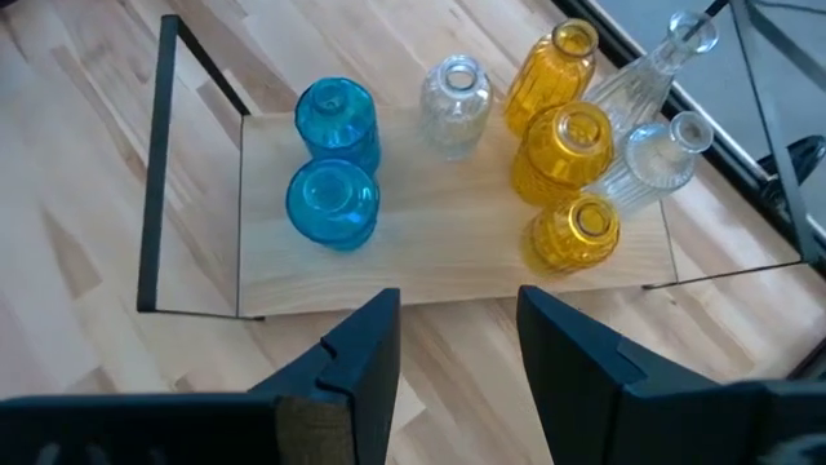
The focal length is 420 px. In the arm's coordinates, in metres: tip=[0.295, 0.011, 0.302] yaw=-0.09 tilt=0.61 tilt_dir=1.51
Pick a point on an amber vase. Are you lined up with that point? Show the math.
Amber vase: pixel (565, 147)
Spot straight below the gripper: (437, 332)
Offset right in the picture ≈ 0.093 m
Offset up in the picture ≈ 0.131 m
Picture right, in the arm's axes = (cos(yaw), sin(yaw)) = (cos(-0.09), sin(-0.09)) = (0.996, -0.090)
Picture up, in the arm's axes = (-sin(yaw), cos(yaw)) = (0.090, 0.996)
Move = offset right × picture right + offset up × picture up = 0.093 × (0.996, -0.090) + 0.131 × (0.090, 0.996) = (0.104, 0.122) m
Target = tip + move = (0.295, 0.011) + (0.104, 0.122) = (0.399, 0.133) m
Length of the move = √(0.104² + 0.122²) = 0.160 m
Lined up (within 0.02 m)? 0.160 ≥ 0.02, so no
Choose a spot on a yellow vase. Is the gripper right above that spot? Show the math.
Yellow vase: pixel (572, 233)
Spot straight below the gripper: (437, 332)
Offset right in the picture ≈ 0.094 m
Offset up in the picture ≈ 0.068 m
Picture right, in the arm's axes = (cos(yaw), sin(yaw)) = (cos(-0.09), sin(-0.09)) = (0.996, -0.090)
Picture up, in the arm's axes = (-sin(yaw), cos(yaw)) = (0.090, 0.996)
Move = offset right × picture right + offset up × picture up = 0.094 × (0.996, -0.090) + 0.068 × (0.090, 0.996) = (0.100, 0.059) m
Target = tip + move = (0.295, 0.011) + (0.100, 0.059) = (0.395, 0.070) m
Length of the move = √(0.100² + 0.059²) = 0.116 m
Lined up (within 0.02 m)? 0.116 ≥ 0.02, so no
